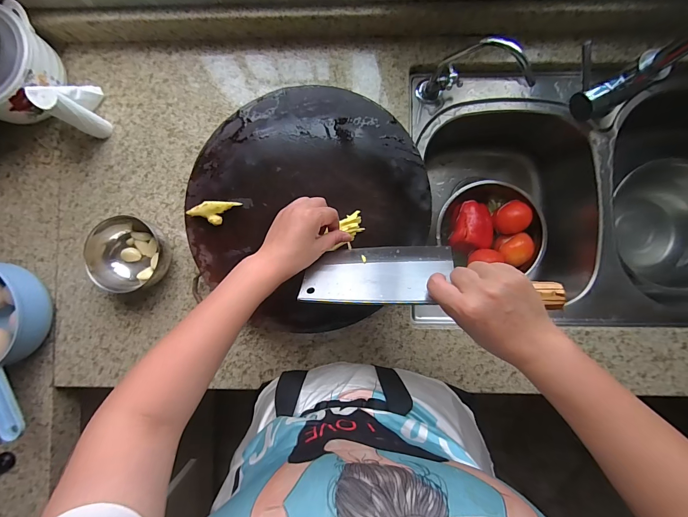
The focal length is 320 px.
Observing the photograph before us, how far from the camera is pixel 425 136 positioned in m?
0.56

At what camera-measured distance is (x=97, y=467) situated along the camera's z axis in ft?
0.82

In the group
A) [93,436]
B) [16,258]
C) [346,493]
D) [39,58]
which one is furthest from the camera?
[16,258]

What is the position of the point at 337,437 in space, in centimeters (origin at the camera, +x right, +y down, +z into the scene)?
(-0.5, 14.8, 26.9)

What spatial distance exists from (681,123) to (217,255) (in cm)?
96.8

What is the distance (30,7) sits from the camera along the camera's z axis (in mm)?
498

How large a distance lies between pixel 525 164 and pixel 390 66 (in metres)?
0.36

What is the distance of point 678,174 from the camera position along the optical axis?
59.3 cm

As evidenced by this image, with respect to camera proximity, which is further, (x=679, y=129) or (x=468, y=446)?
(x=679, y=129)

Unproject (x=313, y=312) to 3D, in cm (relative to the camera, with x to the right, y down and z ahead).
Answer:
(-4.6, 8.1, 48.9)

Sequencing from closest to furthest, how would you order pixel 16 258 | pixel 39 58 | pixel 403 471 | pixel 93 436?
pixel 403 471, pixel 93 436, pixel 39 58, pixel 16 258

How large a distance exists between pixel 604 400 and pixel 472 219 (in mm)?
396

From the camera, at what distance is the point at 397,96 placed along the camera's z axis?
0.53 m

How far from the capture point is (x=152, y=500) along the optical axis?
0.24 metres

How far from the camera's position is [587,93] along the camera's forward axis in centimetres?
48.1

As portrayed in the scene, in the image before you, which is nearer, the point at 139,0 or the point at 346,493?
the point at 346,493

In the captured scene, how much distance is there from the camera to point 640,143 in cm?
75.0

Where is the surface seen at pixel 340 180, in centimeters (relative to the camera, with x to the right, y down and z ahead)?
(-0.5, -11.6, 48.3)

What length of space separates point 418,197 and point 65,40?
0.65 meters

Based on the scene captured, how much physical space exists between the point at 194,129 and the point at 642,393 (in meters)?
0.83

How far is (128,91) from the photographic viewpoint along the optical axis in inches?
21.56

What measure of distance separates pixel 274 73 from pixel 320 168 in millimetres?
200

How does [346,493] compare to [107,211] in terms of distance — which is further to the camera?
[107,211]
